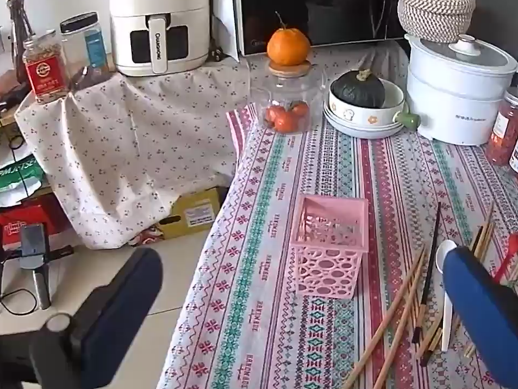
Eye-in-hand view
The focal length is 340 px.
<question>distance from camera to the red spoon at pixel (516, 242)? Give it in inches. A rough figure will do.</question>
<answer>16</answer>
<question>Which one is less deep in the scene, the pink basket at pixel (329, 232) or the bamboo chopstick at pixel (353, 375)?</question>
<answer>bamboo chopstick</answer>
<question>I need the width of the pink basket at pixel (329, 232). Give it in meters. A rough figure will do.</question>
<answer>0.07</answer>
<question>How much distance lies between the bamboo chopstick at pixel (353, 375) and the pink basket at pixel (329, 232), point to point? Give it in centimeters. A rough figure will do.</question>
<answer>17</answer>
